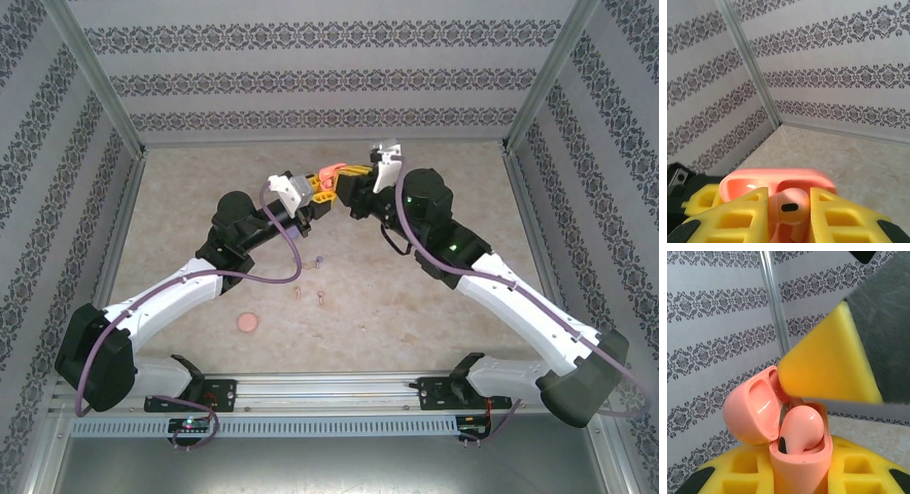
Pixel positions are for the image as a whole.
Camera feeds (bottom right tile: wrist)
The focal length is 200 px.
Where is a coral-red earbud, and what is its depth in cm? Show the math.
Position in the image: (800, 428)
Edge pixels: (780, 430), (823, 430)
Size in the image = 823 − 780 = 43 px
True size ≈ 1.4 cm
Depth = focal length × true size / size in the image = 200 × 1.4 / 43 = 6.5 cm
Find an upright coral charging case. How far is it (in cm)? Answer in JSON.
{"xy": [798, 466], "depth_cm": 5.7}
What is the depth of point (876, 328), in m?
0.063
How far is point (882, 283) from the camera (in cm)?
6.3
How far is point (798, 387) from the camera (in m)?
0.079
